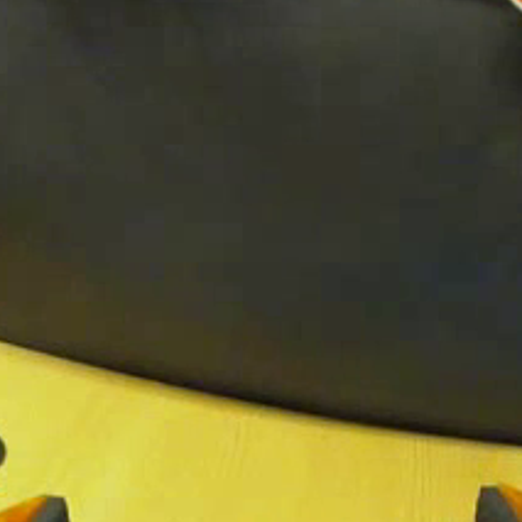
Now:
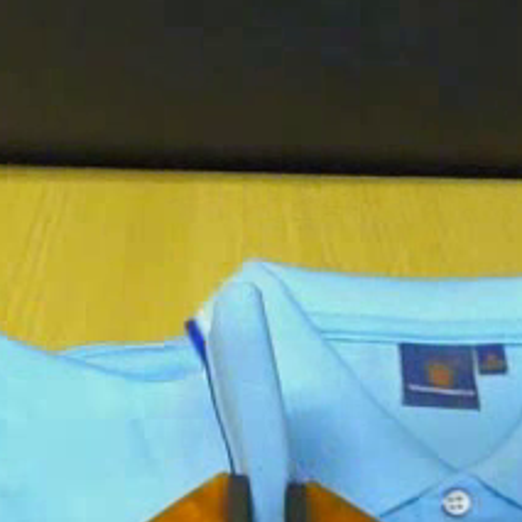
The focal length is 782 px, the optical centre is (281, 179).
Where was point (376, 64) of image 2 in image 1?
out of view
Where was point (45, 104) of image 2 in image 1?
[437, 395]
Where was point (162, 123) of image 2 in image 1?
[504, 414]
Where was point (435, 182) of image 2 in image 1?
out of view
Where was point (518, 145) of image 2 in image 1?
out of view
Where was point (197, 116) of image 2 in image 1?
out of view
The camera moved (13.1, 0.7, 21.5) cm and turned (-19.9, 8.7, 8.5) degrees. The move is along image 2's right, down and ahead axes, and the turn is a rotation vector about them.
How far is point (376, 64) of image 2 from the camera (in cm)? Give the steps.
In image 1: out of view, so can't triangulate
Depth ~ 30.1 cm
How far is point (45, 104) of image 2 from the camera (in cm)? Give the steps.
In image 1: (437, 395)
Lens distortion: too large to triangulate
Depth ~ 30.9 cm
